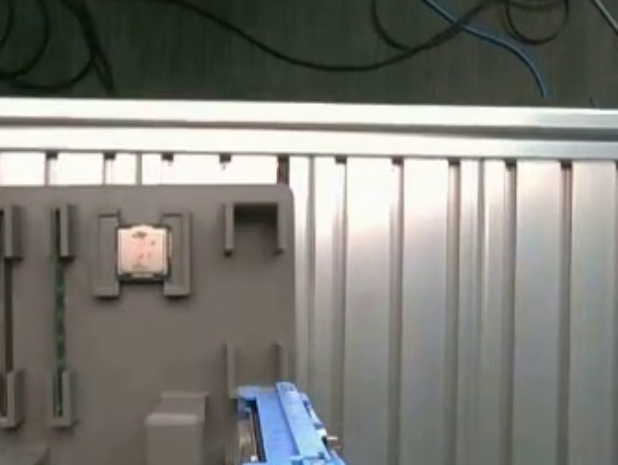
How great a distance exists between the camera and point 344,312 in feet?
1.659

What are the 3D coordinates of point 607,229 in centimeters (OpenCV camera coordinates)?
(20.8, -0.1, 53.1)

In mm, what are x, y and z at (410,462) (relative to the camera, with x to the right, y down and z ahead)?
(70, 159, 501)

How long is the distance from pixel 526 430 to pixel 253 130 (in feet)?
0.928

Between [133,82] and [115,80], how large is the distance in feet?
0.111

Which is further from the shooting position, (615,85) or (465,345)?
(615,85)

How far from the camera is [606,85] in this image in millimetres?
1434

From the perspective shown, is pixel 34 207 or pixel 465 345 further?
pixel 465 345

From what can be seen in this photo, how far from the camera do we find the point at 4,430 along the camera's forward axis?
462mm

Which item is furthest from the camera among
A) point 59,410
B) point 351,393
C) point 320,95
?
point 320,95

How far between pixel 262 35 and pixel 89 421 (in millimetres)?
1016

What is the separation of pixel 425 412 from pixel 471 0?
3.556 ft

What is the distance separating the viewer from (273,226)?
0.499 metres

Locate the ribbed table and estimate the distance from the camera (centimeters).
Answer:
[576,325], 52.3 centimeters

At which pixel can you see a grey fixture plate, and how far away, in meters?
[137,401], 0.477 meters

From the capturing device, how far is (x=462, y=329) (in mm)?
514

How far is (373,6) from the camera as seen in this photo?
139.3 centimetres

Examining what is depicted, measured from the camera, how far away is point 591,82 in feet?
4.695

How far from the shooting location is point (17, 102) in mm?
492
